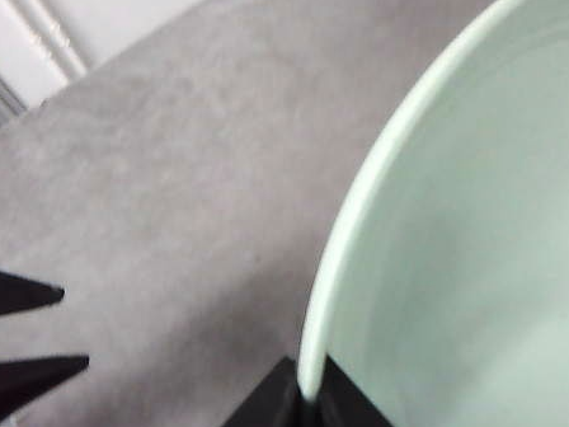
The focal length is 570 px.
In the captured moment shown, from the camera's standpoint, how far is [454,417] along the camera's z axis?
0.168 meters

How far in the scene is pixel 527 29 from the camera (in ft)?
0.409

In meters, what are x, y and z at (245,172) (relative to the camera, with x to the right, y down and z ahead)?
(-0.039, -0.041, 0.574)

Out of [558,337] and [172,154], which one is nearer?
[558,337]

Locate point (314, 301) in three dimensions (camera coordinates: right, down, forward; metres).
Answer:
(0.005, 0.016, 0.101)

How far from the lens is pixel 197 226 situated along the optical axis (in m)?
0.556

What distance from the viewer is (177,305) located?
1.704ft

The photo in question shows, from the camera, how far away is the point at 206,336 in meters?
0.498

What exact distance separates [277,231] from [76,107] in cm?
30.3

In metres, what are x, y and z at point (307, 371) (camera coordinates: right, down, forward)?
(0.004, 0.028, 0.101)

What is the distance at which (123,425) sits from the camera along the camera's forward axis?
0.476 metres

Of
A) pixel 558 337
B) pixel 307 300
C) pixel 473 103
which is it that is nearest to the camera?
pixel 473 103

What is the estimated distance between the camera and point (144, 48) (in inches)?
27.29

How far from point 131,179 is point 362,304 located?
19.88 inches

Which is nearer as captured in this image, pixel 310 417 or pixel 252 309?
pixel 310 417

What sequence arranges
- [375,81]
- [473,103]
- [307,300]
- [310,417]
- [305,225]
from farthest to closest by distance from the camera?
[375,81] > [305,225] > [307,300] > [473,103] > [310,417]

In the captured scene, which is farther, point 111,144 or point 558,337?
point 111,144

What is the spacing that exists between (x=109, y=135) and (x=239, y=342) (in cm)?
29.0

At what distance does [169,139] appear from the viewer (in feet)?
2.024

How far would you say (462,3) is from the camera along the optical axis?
61.1cm

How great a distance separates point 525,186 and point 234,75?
0.519 meters

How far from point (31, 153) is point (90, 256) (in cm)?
16.6

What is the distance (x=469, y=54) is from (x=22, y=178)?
620 millimetres
